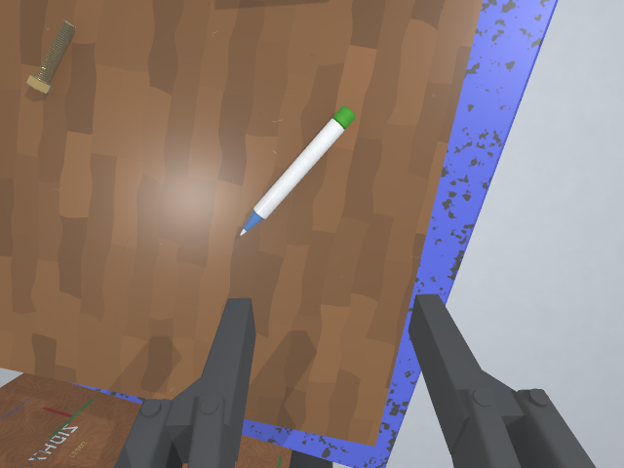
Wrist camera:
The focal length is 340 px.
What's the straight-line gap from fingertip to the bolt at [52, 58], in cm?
~19.7 centimetres

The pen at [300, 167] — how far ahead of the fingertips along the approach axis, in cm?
~7.5 centimetres

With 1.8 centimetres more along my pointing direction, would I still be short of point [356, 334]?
yes

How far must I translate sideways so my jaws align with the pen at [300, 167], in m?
left by 0.012 metres

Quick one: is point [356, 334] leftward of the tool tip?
no

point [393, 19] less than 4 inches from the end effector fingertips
no

